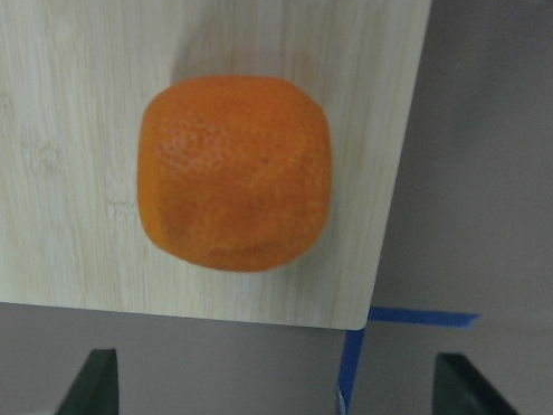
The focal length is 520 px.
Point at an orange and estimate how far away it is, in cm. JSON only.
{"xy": [235, 154], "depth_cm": 16.3}
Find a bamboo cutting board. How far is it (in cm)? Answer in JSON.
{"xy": [17, 47], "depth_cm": 20.1}
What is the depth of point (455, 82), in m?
0.202
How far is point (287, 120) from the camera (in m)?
0.170
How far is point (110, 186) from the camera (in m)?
0.229
